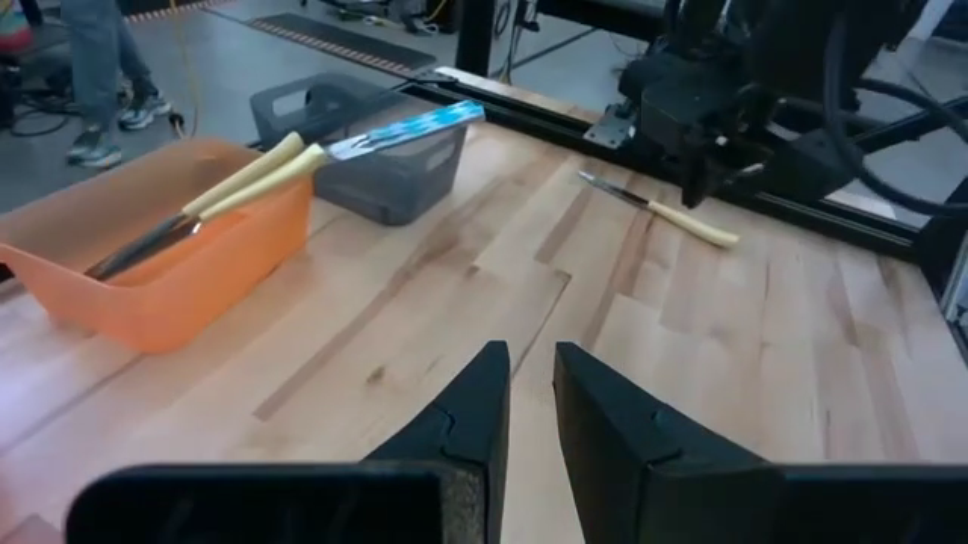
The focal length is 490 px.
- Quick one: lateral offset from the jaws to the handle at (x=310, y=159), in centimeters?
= 16 to the left
